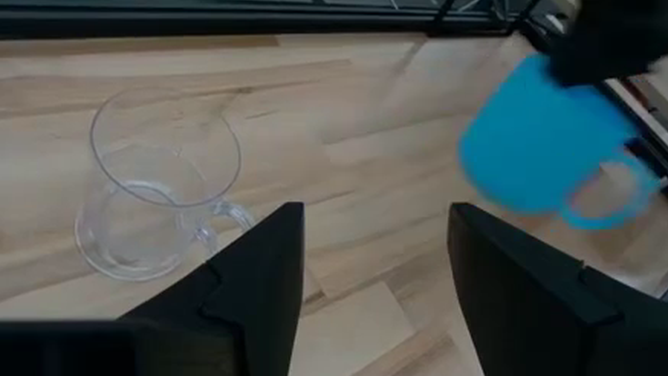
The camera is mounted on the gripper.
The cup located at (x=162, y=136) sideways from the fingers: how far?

That's 13.0cm left.

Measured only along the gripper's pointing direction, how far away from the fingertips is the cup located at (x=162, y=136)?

22.8cm forward.

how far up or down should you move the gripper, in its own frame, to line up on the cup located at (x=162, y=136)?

Go 5.9cm down.

